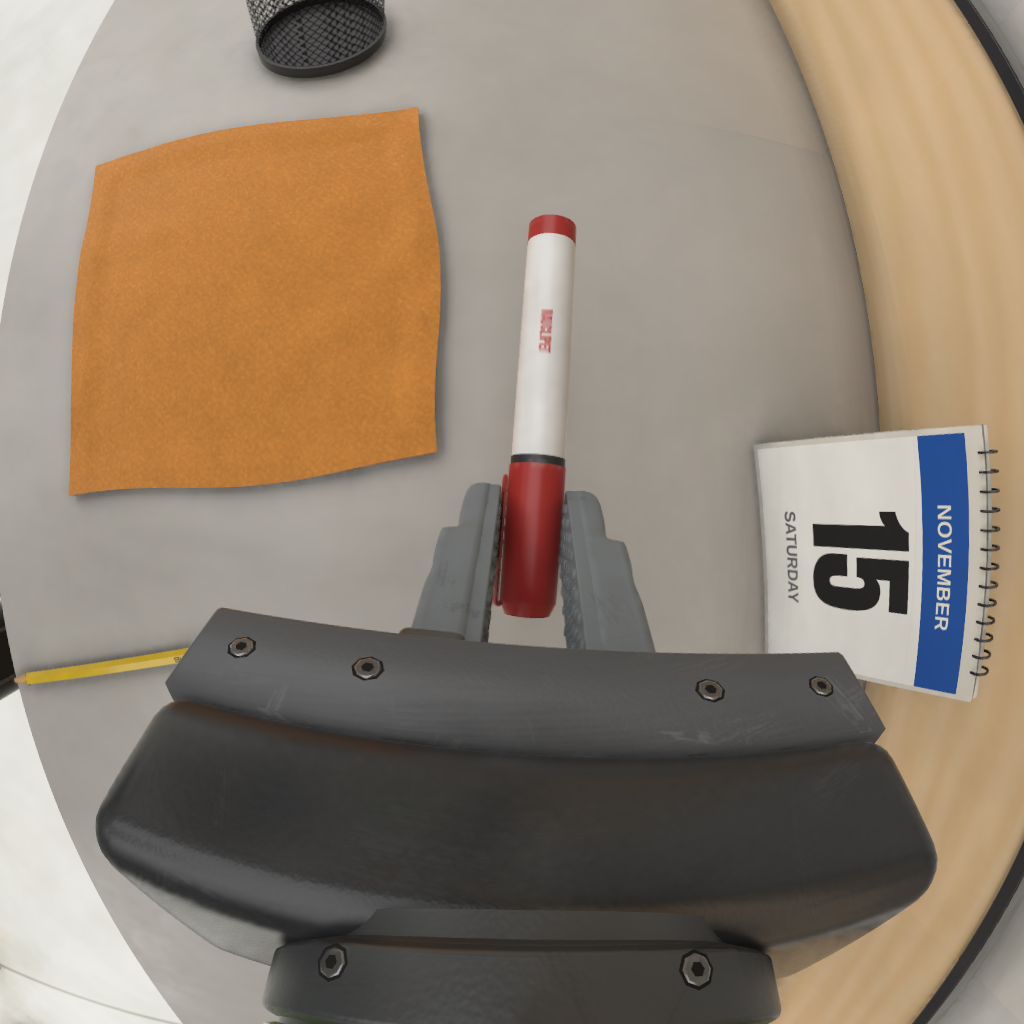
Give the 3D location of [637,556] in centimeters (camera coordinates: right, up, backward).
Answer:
(6.5, -2.3, -26.1)

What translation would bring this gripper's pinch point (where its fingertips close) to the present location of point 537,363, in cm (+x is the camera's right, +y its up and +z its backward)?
(0.2, 4.7, 0.9)

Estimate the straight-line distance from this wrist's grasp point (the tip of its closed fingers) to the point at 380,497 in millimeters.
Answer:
98

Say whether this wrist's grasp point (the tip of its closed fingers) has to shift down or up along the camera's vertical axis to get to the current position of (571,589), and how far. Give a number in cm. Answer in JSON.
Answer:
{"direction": "down", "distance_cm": 1.8}

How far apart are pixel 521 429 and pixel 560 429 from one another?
0.012 meters

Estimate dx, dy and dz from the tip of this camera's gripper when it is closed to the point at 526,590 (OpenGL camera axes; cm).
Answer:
(-0.2, -2.2, 1.3)

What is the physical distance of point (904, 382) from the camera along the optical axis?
266 mm

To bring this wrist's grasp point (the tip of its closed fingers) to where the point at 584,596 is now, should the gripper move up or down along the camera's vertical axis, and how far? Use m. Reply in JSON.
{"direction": "down", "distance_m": 0.018}

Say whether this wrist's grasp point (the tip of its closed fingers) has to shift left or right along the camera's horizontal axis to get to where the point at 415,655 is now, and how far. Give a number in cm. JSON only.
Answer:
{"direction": "left", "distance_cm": 2.0}

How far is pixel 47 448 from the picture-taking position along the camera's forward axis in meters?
0.195

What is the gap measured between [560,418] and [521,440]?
0.014 m

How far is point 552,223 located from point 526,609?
128mm

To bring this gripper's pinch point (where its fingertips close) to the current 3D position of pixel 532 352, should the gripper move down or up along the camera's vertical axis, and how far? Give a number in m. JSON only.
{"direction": "up", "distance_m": 0.051}

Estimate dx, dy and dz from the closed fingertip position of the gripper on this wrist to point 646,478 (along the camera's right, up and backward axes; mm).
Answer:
(64, 18, -96)

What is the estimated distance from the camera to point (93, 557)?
0.671 ft

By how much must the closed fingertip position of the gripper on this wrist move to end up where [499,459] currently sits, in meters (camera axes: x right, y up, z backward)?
(-0.012, 0.026, -0.080)

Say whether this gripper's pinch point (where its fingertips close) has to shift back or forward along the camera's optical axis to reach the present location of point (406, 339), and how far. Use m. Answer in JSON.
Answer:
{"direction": "forward", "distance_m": 0.064}

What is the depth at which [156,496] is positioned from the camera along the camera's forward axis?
211mm

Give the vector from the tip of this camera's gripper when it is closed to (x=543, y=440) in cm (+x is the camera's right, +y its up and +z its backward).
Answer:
(0.4, 2.2, 1.0)

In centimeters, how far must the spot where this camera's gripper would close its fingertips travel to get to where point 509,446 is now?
8.8
